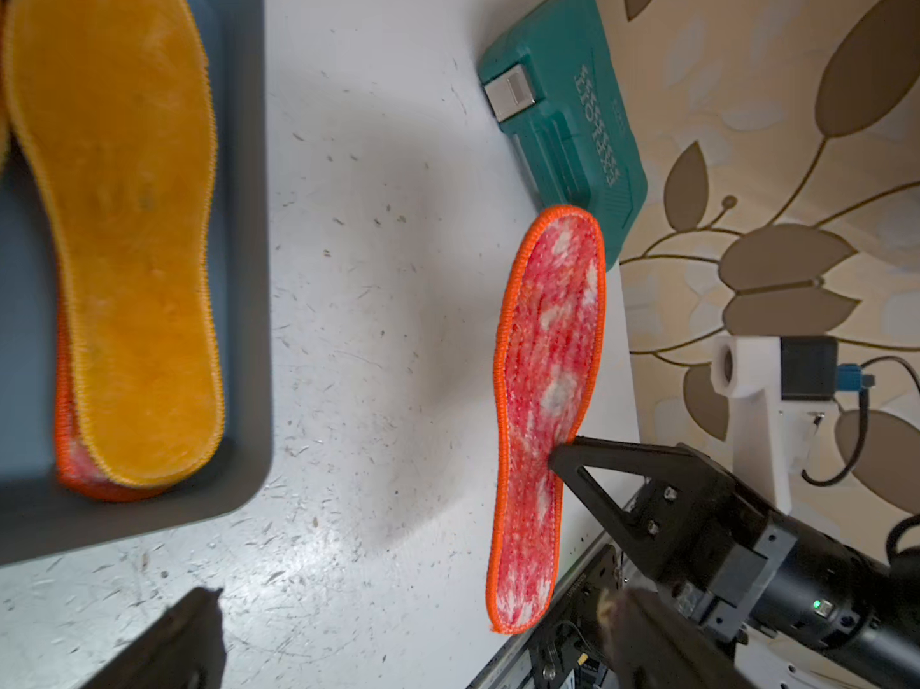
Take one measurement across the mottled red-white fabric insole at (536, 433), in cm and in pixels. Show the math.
Actual size ≈ 24.7 cm
Opposite edges: (509, 633), (567, 207)
Size in pixels = √((567 - 509)² + (633 - 207)²) = 430 px
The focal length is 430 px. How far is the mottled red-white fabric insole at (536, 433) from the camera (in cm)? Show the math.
Distance = focal length × actual size / size in pixels = 430 × 24.7 / 430 = 24.7 cm
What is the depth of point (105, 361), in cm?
18.9
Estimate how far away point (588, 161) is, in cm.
44.6
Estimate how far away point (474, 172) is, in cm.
39.8
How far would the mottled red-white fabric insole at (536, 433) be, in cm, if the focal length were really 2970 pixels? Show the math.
Distance = focal length × actual size / size in pixels = 2970 × 24.7 / 430 = 170.6 cm
